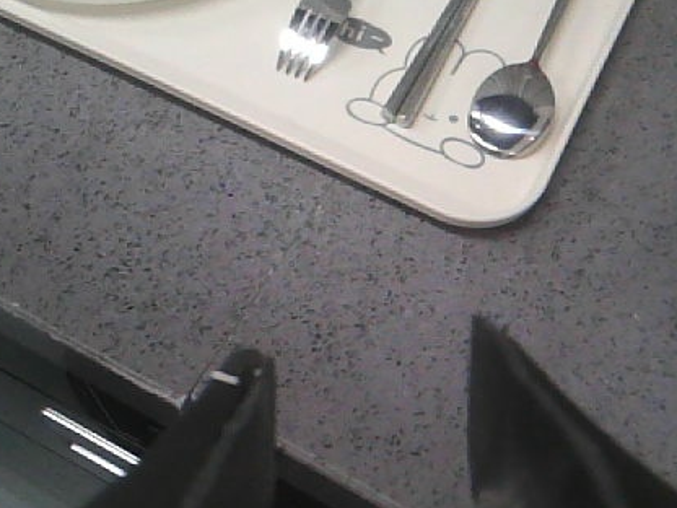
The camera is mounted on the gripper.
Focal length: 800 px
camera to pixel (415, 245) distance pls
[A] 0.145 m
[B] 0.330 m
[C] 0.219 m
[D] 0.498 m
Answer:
B
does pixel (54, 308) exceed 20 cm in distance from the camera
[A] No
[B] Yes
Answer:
B
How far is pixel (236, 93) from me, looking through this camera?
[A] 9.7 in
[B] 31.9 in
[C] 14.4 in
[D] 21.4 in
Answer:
C
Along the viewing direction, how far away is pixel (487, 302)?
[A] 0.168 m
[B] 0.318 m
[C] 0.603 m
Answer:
B
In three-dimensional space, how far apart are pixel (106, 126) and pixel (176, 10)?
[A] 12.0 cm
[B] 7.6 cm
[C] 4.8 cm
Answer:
B
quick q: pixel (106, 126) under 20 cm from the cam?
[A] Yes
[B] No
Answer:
B
